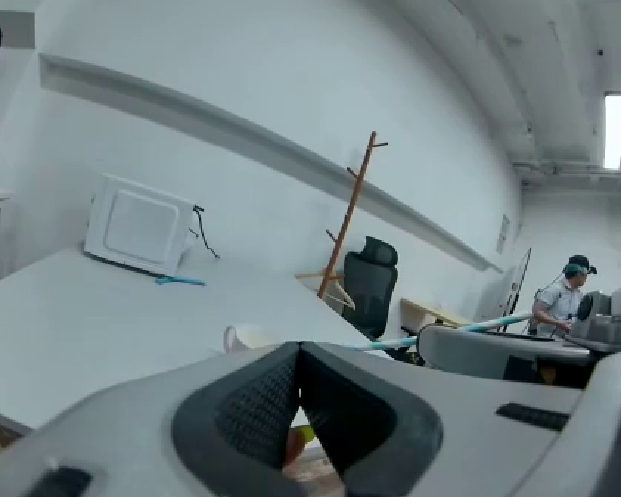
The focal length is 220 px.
the spot at (189, 93) range from camera	0.848 m
the spot at (452, 198) depth estimate	1.904 m
distance camera to the spot at (216, 133)	1.063 m
the spot at (224, 55) range from camera	0.869 m
true distance the spot at (224, 55) to the spot at (216, 133)	0.427 m
